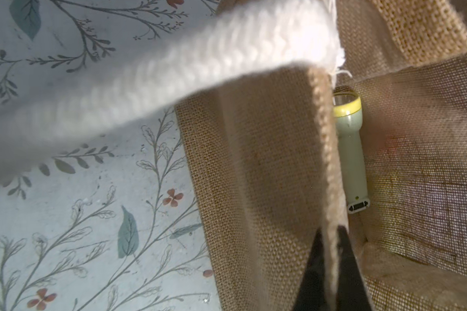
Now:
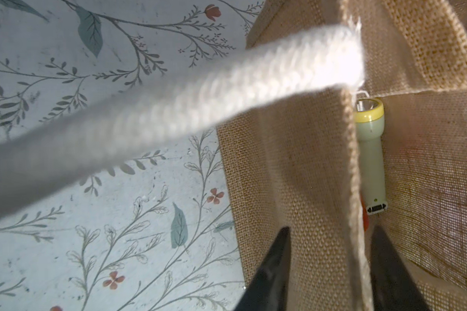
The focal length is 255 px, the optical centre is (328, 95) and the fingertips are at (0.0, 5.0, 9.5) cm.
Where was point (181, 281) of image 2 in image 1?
[128, 296]
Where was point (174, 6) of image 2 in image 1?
out of view
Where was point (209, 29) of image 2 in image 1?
[170, 17]
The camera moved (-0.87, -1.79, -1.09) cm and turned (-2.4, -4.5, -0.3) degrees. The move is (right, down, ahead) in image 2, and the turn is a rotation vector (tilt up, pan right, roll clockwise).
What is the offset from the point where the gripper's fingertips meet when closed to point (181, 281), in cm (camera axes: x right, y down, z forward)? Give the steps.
Same point in image 1: (128, 296)
Lens distortion: small
Corrected for the turn = (128, 296) rotated by (2.4, 4.5, 0.3) degrees = (163, 268)
Shift in x = 163 - 181 = -18 px
Pixels from centre = 163 - 328 = -165 px
Depth = (focal length · move right - pixels from centre · move ahead) / shift = (255 · (-0.87) - (-165) · (-1.09)) / (-18) = (-221.85 - 179.85) / (-18) = -401.7 / (-18) = 22.3 cm
Right of the camera ≈ -13.0 cm
Down from the camera ≈ 15.3 cm
From the fingertips = (right, down, depth) - fingertips = (-13.0, 15.3, 22.3) - (0.0, 5.0, 9.5) = (-13.0, 10.3, 12.8) cm
Would closing now pinch that exact spot? no
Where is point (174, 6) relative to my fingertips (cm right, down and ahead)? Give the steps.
Same point in image 1: out of view, so can't triangulate
Estimated depth ≈ 24.8 cm
Right of the camera ≈ -15.1 cm
Down from the camera ≈ -8.1 cm
From the fingertips = (right, down, depth) - fingertips = (-15.1, -8.1, 24.8) - (0.0, 5.0, 9.5) = (-15.1, -13.1, 15.3) cm
Would closing now pinch that exact spot? no
